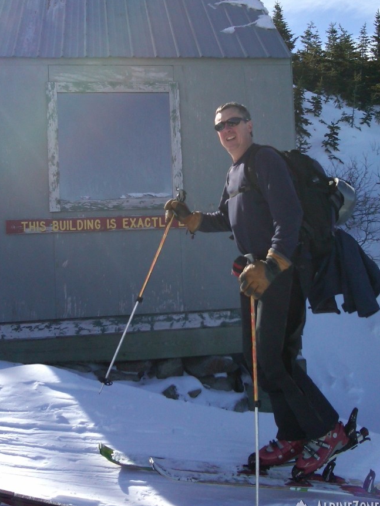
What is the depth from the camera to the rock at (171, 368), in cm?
556.2
